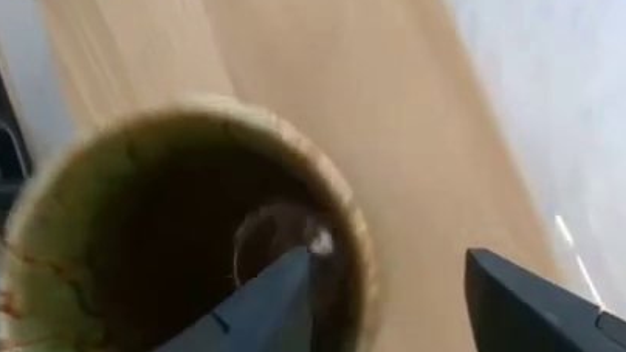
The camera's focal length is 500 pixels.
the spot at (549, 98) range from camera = 26.2cm
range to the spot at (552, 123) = 26.0cm
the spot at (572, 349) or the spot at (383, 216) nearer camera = the spot at (572, 349)
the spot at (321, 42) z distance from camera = 24.5cm
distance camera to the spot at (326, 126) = 24.1cm
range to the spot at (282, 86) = 24.8cm
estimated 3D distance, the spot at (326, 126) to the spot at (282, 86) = 3.0cm
